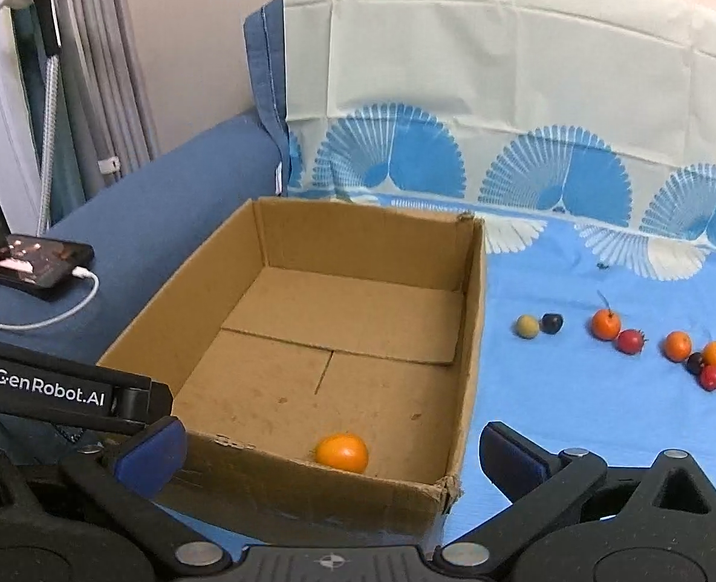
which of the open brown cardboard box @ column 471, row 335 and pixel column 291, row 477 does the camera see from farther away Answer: the open brown cardboard box @ column 471, row 335
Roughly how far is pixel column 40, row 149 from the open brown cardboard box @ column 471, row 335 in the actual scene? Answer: 99.7 centimetres
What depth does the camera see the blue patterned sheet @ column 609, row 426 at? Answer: 39.4 centimetres
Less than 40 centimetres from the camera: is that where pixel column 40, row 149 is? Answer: no
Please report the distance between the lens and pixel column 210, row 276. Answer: 47.1 centimetres
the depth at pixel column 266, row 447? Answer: 36.8 centimetres
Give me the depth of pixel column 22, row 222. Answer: 95.6 centimetres
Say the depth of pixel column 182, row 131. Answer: 106.9 centimetres
